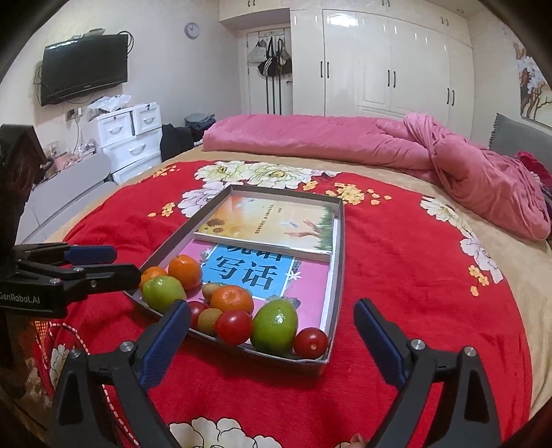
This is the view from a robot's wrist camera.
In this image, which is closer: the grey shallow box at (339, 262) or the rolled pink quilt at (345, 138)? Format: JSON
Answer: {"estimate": "grey shallow box"}
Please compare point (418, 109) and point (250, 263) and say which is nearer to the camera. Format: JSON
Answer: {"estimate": "point (250, 263)"}
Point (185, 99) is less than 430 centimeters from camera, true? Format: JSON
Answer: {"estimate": true}
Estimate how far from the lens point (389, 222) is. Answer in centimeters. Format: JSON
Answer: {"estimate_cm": 33.0}
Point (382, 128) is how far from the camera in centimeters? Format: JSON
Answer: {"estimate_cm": 91.7}
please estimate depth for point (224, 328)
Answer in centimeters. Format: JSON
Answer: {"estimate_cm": 14.6}
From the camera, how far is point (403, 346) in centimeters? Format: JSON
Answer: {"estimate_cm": 6.1}
